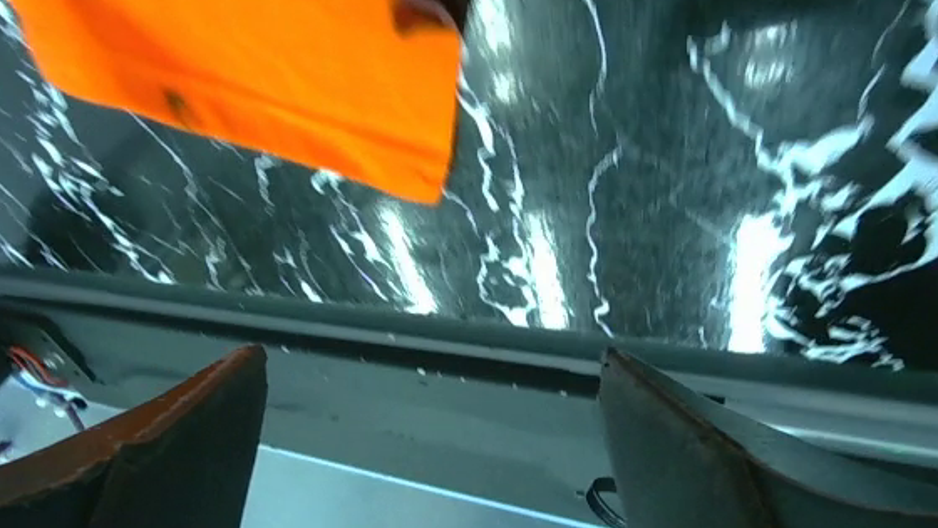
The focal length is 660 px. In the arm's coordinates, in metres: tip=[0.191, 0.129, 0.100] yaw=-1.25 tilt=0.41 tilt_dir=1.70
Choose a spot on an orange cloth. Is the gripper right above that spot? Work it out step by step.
Orange cloth: pixel (215, 2)
Spot straight below the gripper: (543, 143)
Offset right in the image ≈ -0.114 m
Offset up in the image ≈ 0.032 m
Image right, in the arm's axes = (cos(yaw), sin(yaw)) = (cos(-1.25), sin(-1.25)) = (0.315, -0.949)
Image up, in the arm's axes = (-sin(yaw), cos(yaw)) = (0.949, 0.315)
Move = offset right × image right + offset up × image up = -0.114 × (0.315, -0.949) + 0.032 × (0.949, 0.315) = (-0.006, 0.118) m
Target = tip + move = (0.191, 0.129) + (-0.006, 0.118) = (0.185, 0.247) m
Distance to move = √((-0.006)² + 0.118²) = 0.118 m
Lined up (within 0.02 m)? 0.118 ≥ 0.02, so no
